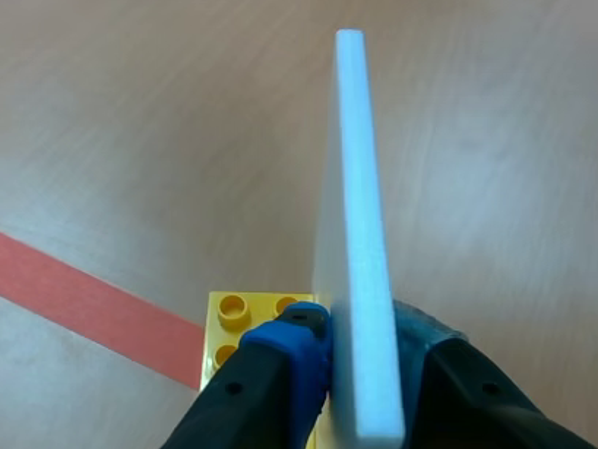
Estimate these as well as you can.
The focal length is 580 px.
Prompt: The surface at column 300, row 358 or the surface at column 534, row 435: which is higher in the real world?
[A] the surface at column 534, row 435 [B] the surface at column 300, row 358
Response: [A]

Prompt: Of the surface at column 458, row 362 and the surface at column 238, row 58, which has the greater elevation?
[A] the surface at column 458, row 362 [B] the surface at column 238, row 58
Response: [A]

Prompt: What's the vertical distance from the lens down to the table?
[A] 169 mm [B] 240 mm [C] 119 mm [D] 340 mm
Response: [A]

